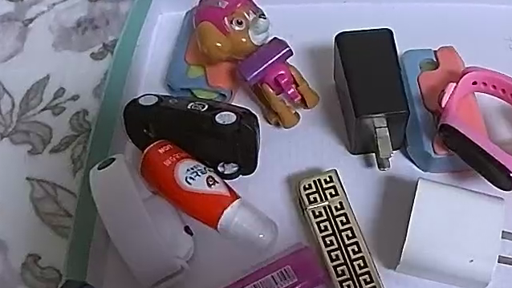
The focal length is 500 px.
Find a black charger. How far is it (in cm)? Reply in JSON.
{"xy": [367, 88], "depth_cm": 22.9}
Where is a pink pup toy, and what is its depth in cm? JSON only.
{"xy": [233, 33], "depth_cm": 24.0}
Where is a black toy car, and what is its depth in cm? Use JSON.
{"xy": [193, 128], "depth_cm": 23.7}
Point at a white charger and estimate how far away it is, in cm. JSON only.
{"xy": [446, 235], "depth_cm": 19.9}
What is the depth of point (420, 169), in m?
0.248
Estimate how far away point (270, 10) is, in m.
0.315
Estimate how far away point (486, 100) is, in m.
0.270
